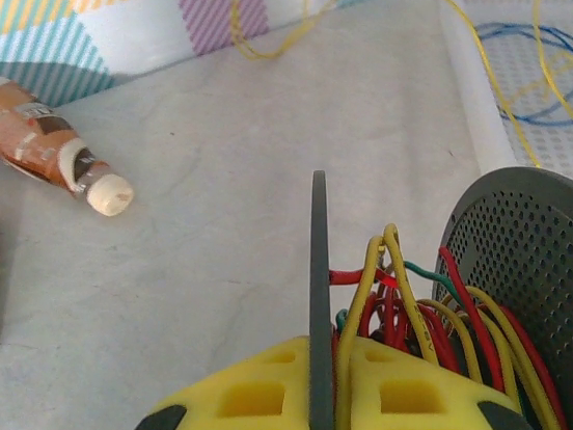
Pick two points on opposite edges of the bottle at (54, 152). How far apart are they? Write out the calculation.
Real size ~ 4.9 cm
Endpoints: (35, 178), (73, 129)
Size in the image = sqrt((73 - 35)**2 + (178 - 129)**2) = 62 px
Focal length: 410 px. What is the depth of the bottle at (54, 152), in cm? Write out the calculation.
Depth = focal length * real size / size in the image = 410 * 4.9 / 62 = 32.4 cm
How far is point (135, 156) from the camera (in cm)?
37.6
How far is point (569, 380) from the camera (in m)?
0.11
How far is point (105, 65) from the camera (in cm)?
40.5
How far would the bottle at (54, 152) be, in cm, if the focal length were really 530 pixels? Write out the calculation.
Depth = focal length * real size / size in the image = 530 * 4.9 / 62 = 41.9 cm
